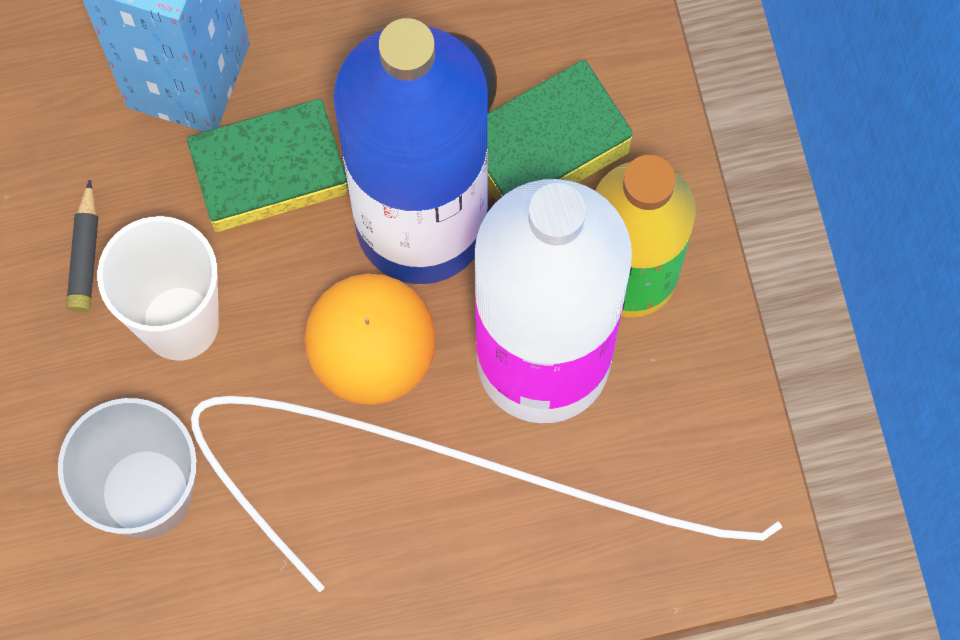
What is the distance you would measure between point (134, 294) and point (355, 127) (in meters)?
0.26

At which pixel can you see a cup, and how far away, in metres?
(162,285), 1.567 metres

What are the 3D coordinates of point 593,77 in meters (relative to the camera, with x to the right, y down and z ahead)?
(0.075, -0.160, 1.581)

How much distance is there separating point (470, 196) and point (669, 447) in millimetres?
225

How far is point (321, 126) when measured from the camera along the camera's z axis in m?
1.58

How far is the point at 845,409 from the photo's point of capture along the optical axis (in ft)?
7.51

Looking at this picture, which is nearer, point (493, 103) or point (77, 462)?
point (77, 462)

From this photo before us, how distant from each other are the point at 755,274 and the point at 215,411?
88.9 centimetres

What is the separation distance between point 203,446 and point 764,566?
1.210ft

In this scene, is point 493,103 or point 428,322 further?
point 493,103

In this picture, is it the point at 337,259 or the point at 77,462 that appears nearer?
the point at 77,462

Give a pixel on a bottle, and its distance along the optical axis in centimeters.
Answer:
(549, 298), 131.5 centimeters

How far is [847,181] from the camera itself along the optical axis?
219.6 cm

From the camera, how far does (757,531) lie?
5.044ft

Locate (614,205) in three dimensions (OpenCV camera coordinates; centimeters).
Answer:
(8.0, -6.8, 143.3)

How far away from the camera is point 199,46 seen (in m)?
1.49

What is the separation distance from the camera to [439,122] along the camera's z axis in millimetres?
1339

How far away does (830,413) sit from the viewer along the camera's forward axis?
228.9 centimetres

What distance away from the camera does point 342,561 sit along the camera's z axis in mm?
1533
